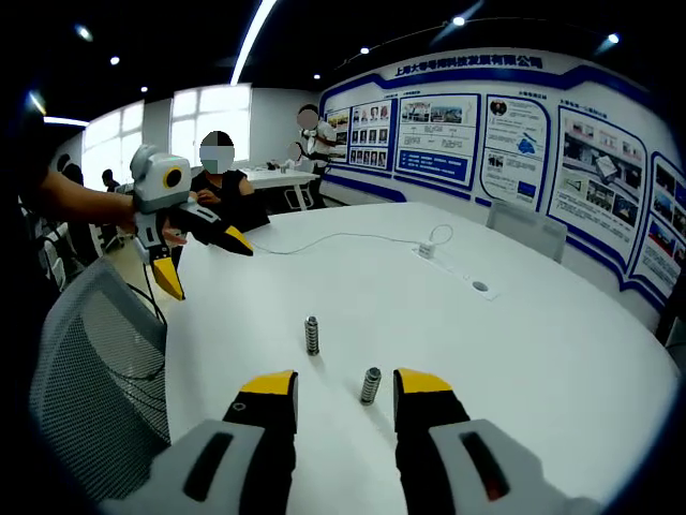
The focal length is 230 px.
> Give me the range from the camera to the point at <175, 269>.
~183 millimetres
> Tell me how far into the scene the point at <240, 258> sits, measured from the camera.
~503 millimetres
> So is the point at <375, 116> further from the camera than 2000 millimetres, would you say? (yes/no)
yes
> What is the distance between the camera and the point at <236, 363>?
~247 millimetres
